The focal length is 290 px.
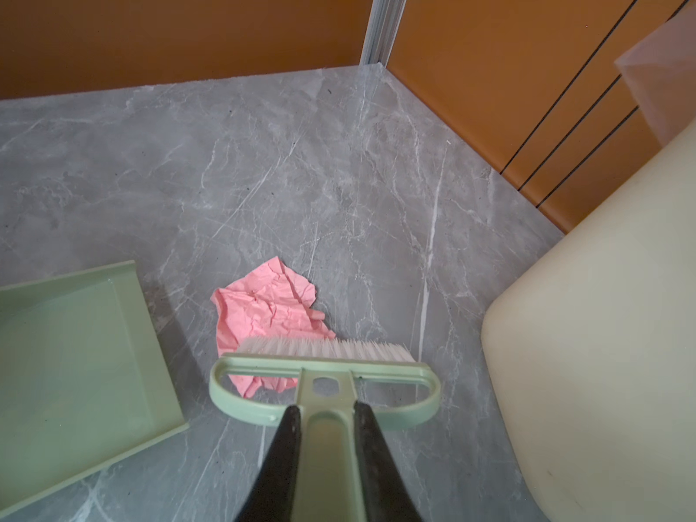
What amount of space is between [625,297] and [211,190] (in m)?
0.344

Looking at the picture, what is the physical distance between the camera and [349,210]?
1.127ft

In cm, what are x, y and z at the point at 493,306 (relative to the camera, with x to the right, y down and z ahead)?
(13.1, 3.8, 27.7)

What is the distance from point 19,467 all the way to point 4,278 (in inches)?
5.84

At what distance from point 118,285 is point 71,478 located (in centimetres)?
11.9

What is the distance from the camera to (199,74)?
44.7cm

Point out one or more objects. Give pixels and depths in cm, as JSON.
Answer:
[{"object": "pink scrap", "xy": [267, 307], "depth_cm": 25.6}]

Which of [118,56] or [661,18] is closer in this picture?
[661,18]

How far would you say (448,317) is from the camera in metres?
0.298

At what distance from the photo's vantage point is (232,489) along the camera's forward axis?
0.189 metres

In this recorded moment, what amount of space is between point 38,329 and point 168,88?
344 mm

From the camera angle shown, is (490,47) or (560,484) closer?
(560,484)

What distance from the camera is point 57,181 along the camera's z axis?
0.274 meters

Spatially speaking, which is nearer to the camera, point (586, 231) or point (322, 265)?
point (586, 231)

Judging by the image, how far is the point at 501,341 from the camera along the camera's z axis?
0.255 metres

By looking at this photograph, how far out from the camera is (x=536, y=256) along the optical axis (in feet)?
1.229

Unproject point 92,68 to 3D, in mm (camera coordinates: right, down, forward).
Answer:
(-353, -249, 372)

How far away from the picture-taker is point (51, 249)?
0.239 metres
